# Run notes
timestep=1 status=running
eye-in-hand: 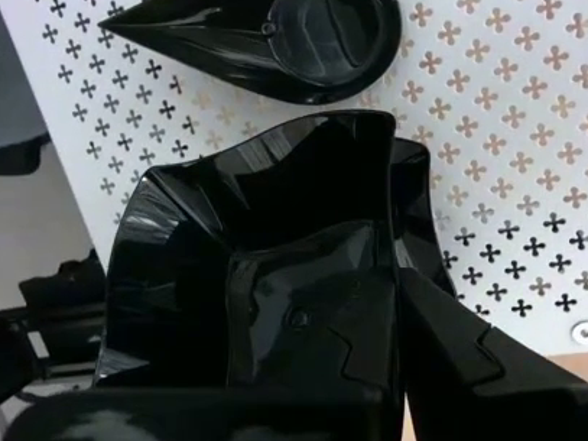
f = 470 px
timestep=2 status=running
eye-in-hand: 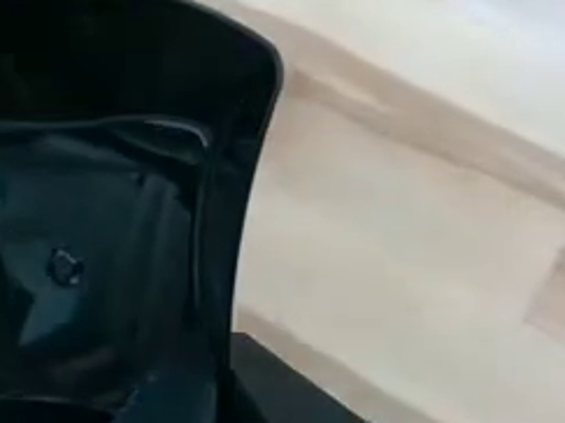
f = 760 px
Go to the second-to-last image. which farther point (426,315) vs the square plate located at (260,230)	the square plate located at (260,230)
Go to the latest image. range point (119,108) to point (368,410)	18.5 centimetres
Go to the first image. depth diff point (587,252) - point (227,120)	-3.2 centimetres
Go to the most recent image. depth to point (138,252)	12.6 centimetres
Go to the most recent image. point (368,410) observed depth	27.5 centimetres
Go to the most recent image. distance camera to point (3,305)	12.9 centimetres
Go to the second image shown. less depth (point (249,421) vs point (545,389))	point (249,421)
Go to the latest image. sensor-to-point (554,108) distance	28.0 centimetres
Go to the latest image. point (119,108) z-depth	12.4 centimetres
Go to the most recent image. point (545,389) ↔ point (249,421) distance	21.1 centimetres
